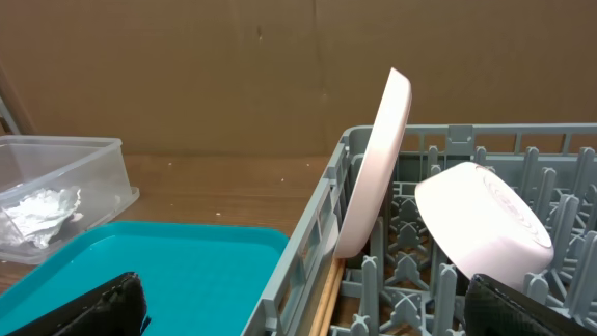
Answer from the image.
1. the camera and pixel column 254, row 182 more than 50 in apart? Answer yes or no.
No
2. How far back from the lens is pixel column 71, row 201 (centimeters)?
It's about 46.6 cm away.
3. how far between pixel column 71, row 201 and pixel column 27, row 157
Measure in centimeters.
Looks like 26.8 cm.
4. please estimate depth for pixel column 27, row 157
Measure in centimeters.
Roughly 63.5 cm.
